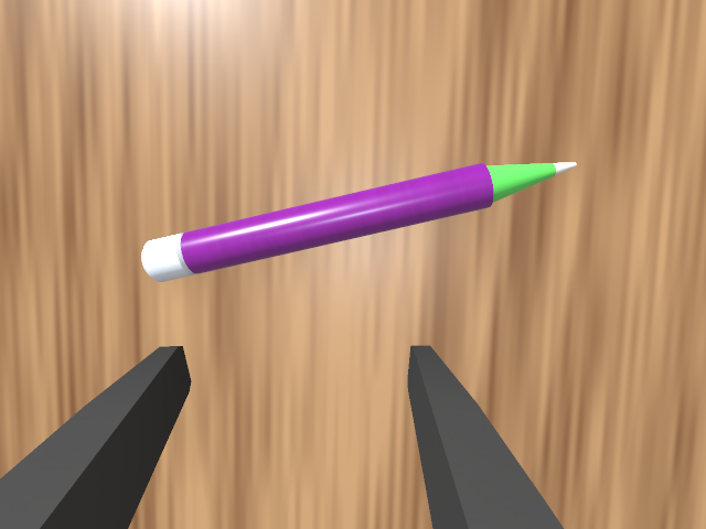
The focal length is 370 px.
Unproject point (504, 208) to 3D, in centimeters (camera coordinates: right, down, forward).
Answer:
(3.3, -1.2, 8.0)

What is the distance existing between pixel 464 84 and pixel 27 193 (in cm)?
10.1

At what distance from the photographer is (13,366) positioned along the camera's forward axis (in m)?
0.087

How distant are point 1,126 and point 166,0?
0.154ft

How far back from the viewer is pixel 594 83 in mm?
78

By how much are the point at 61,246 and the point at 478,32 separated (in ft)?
0.342

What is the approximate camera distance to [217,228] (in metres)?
0.075

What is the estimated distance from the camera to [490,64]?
78mm

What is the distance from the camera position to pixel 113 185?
3.26 inches

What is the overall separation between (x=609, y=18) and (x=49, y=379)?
0.488ft

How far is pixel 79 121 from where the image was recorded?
0.082 metres

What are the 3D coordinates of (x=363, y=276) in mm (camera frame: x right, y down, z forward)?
(2, 3, 82)

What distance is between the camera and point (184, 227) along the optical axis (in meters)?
0.083

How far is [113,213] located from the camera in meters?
0.083
